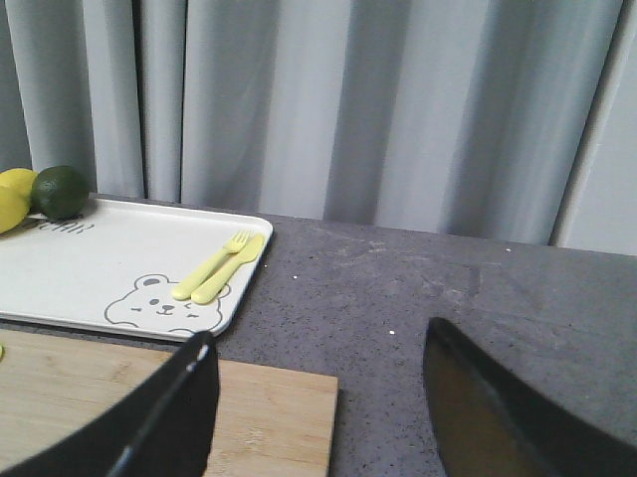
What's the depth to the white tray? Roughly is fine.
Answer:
56cm
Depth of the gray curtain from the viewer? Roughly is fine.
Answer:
66cm
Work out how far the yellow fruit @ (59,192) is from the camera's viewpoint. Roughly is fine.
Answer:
62cm
